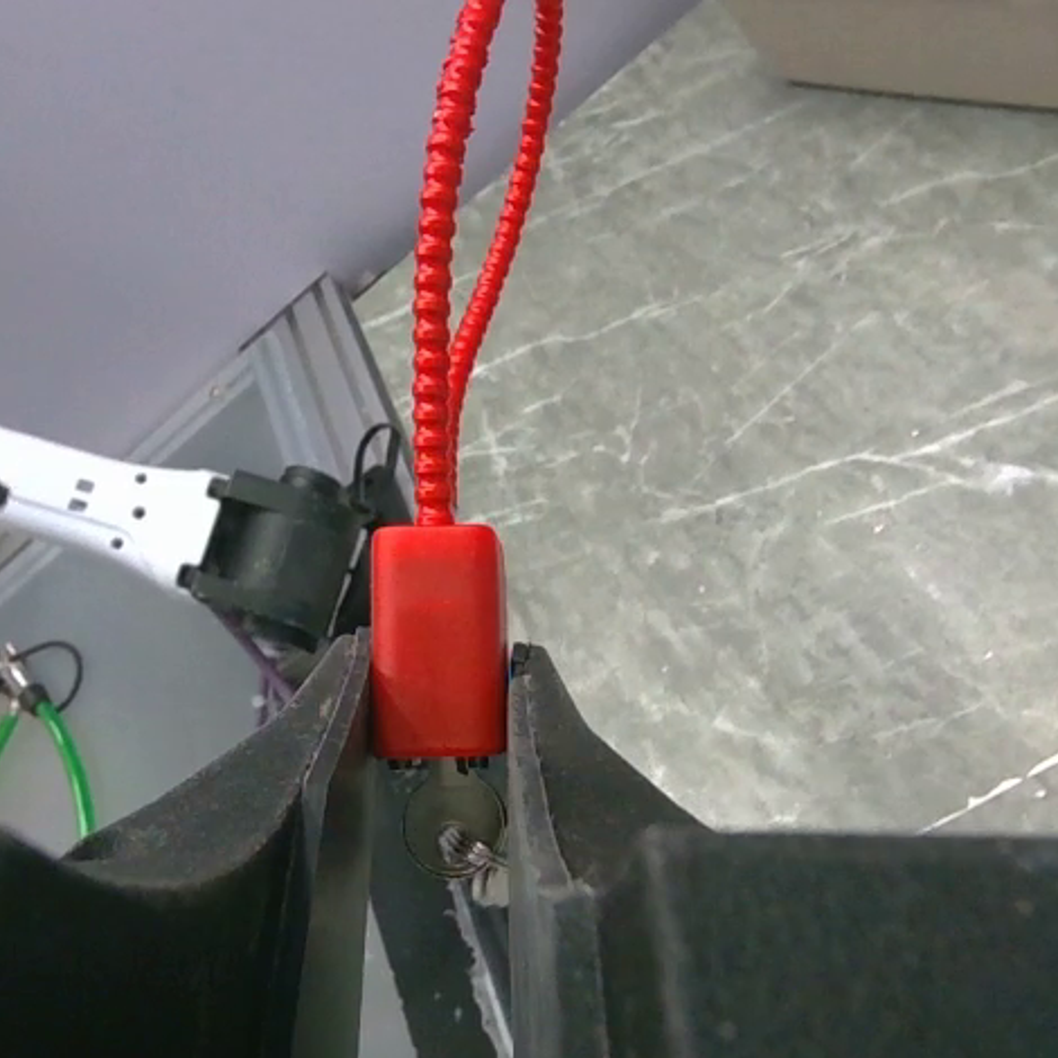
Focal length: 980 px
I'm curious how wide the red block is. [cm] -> 1.7
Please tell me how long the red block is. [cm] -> 3.0
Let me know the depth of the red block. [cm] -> 12.9
